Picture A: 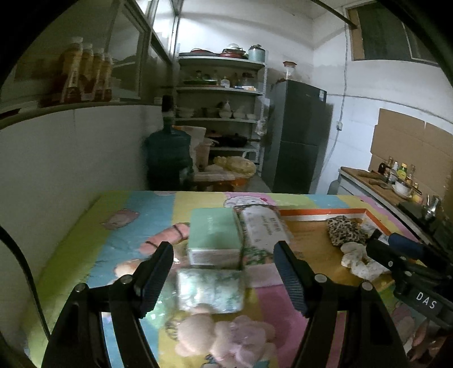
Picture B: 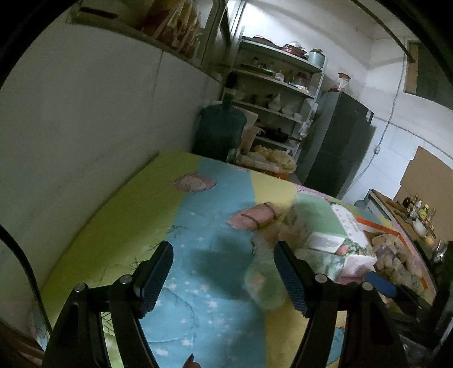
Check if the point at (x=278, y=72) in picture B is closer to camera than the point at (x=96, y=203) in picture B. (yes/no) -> No
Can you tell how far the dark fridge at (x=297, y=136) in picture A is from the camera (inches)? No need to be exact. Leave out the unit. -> 71
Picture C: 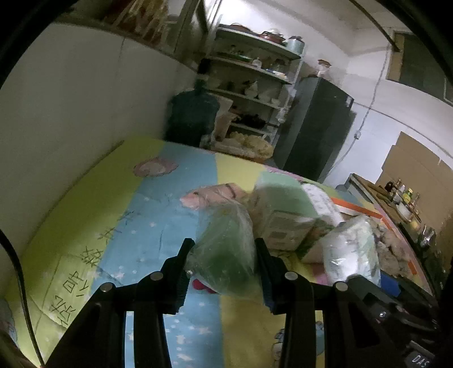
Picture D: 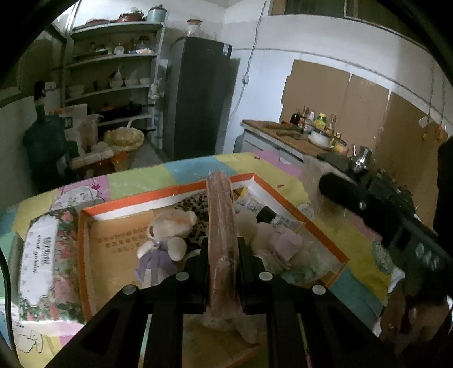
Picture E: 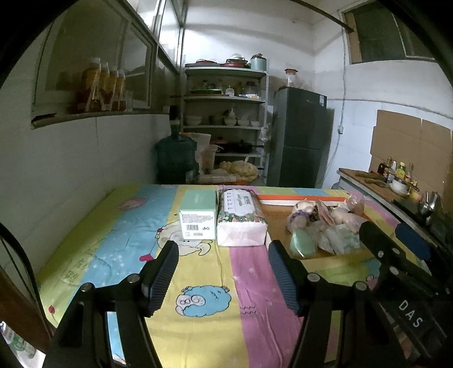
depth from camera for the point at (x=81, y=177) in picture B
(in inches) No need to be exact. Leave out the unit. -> 7
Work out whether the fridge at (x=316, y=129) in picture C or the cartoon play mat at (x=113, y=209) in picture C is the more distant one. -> fridge
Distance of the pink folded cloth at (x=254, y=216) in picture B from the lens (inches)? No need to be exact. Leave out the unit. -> 10
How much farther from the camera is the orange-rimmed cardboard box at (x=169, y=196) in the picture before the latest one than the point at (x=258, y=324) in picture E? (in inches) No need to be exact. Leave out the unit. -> 3
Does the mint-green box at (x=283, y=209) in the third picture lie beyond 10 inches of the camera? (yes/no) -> No
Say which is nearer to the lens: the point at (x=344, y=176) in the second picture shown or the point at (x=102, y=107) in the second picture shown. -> point at (x=102, y=107) in the second picture shown
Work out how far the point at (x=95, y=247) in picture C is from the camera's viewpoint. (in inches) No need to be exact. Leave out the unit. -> 6
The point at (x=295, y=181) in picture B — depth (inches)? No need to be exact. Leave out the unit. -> 48
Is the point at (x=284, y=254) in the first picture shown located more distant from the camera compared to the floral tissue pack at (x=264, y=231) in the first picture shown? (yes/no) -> No
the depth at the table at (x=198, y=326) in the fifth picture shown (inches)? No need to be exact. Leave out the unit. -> 7
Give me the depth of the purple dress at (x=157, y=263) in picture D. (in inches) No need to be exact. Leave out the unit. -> 5
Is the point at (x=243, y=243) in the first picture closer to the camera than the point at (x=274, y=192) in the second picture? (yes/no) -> Yes
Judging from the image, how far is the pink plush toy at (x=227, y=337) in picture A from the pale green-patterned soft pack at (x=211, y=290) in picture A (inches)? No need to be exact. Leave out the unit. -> 2
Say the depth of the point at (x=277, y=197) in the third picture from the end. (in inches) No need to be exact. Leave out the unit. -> 8
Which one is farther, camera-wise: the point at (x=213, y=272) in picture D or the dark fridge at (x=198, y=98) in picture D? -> dark fridge at (x=198, y=98) in picture D
